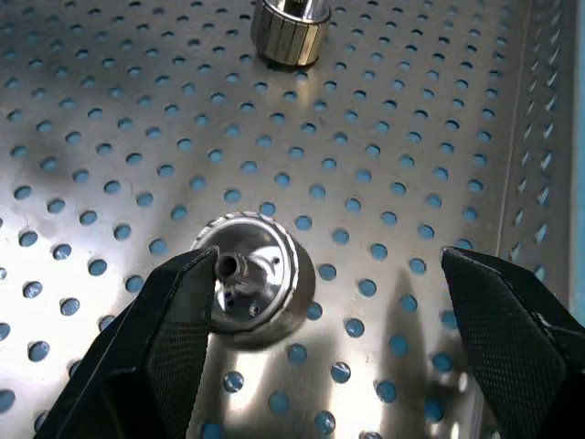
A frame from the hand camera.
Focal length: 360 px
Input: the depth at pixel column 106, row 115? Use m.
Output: 0.151 m
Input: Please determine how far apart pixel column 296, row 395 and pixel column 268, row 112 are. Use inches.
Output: 4.4 in
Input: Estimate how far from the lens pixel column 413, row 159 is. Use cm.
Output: 14.9 cm
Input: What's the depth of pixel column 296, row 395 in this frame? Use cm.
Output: 10.7 cm
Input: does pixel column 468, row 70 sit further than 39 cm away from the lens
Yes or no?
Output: No
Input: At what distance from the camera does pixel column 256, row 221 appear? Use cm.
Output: 11.0 cm
